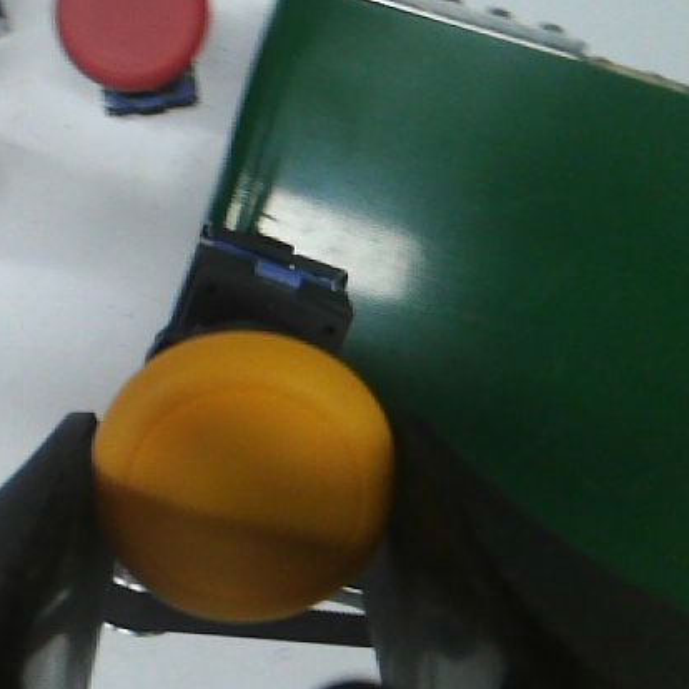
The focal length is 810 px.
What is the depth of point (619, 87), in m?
0.210
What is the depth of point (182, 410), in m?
0.105
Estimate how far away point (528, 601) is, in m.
0.072
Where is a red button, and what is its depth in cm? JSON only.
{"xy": [130, 4], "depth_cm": 19.9}
